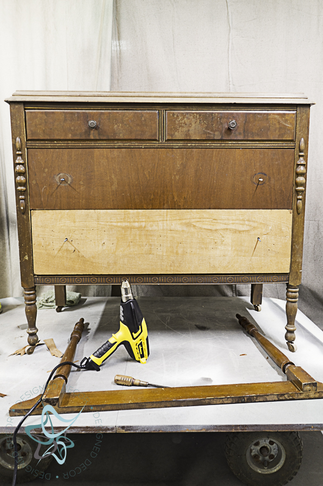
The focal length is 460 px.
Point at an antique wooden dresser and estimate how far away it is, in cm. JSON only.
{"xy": [159, 190], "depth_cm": 155.7}
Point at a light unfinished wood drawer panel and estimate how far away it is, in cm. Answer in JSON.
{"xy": [161, 242], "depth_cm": 158.1}
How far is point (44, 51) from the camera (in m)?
2.118
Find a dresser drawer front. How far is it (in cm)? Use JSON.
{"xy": [160, 179], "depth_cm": 155.0}
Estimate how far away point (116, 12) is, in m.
2.109
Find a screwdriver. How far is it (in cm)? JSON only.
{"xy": [134, 382], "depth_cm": 143.9}
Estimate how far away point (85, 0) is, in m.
2.064
